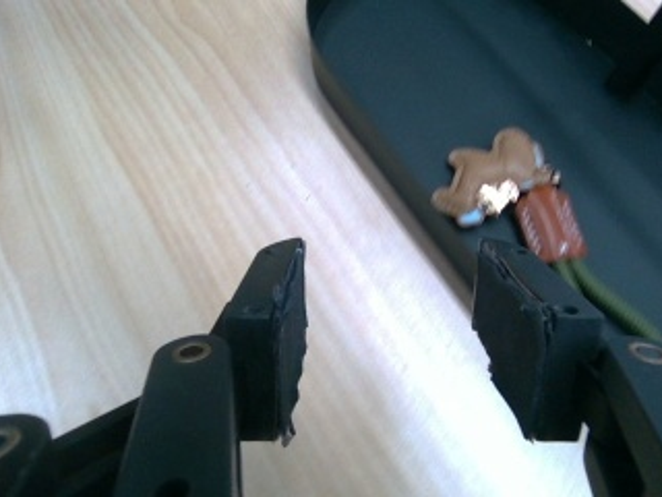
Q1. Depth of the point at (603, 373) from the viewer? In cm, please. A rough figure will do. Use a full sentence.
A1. From where the picture was taken, the point at (603, 373) is about 7 centimeters away.

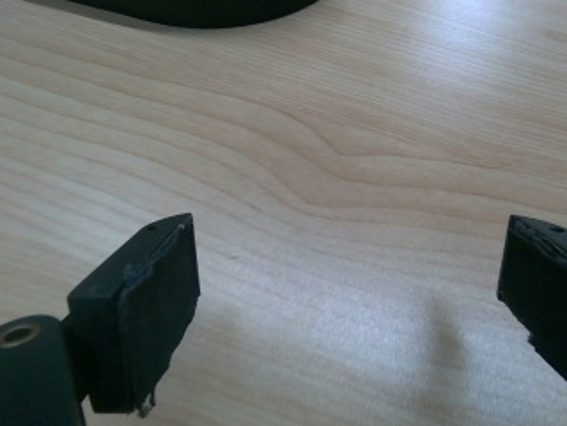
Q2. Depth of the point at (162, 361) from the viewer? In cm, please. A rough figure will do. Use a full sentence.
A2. From where the picture was taken, the point at (162, 361) is about 8 centimeters away.

